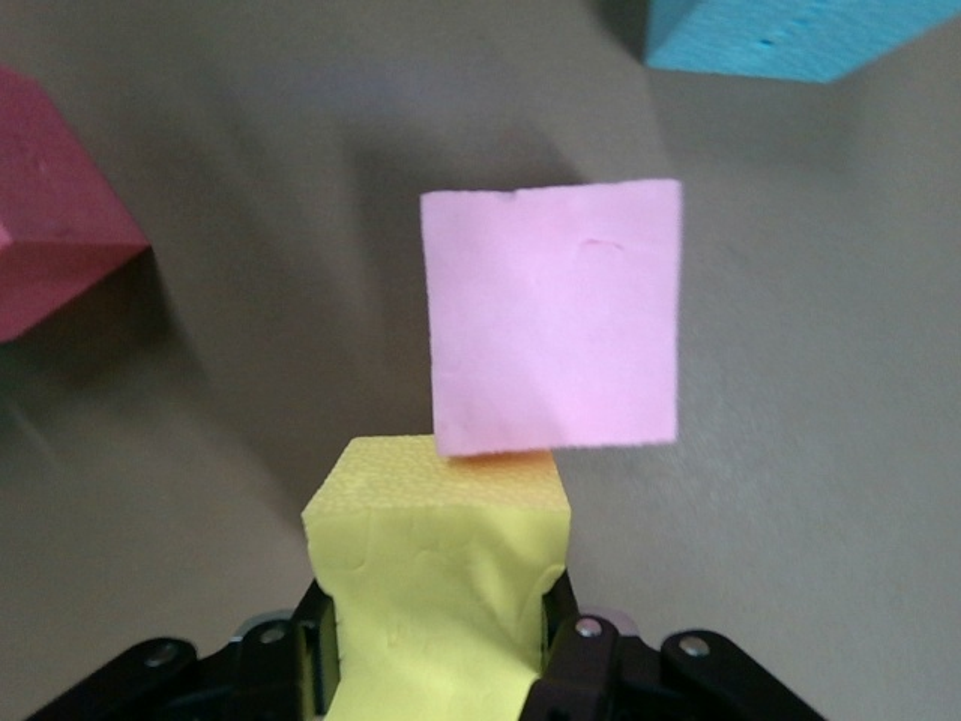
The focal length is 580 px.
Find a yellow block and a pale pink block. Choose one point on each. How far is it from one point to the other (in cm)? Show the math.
Yellow block: at (439, 555), depth ≈ 12.3 cm
Pale pink block: at (551, 281), depth ≈ 13.4 cm
Offset in the image plane ≈ 6.5 cm
Depth offset = 13.4 - 12.3 = 1.1 cm
Distance = √(offset in the image plane² + depth offset²) = √(6.5² + 1.1²) = 6.6 cm
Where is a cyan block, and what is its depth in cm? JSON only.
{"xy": [813, 41], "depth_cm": 15.3}
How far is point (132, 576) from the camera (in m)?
0.207
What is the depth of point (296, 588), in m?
0.209
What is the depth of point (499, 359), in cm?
13.7
